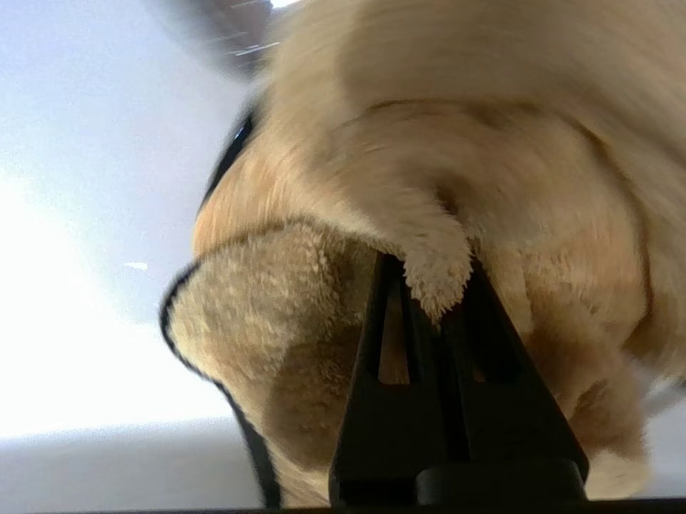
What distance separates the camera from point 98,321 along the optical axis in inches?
7.00

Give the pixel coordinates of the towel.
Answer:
(503,185)

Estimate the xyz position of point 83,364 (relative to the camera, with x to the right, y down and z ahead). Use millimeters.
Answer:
(-97, 41, 184)

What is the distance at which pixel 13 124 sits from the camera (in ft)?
0.52

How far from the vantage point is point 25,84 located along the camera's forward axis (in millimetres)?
153

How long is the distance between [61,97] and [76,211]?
0.121 feet

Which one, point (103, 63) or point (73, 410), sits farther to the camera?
point (73, 410)

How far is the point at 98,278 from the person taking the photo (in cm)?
17.3

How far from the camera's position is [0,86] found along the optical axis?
0.506 ft

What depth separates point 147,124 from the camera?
155 mm

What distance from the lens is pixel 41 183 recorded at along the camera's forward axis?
163 mm

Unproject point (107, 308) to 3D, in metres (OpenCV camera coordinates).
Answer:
(-0.085, 0.019, 0.176)

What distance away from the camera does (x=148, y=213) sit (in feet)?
0.54

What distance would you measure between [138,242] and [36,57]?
63 millimetres

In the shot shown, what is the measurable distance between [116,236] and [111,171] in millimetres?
22

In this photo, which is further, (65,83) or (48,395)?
(48,395)

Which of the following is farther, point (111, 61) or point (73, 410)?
point (73, 410)
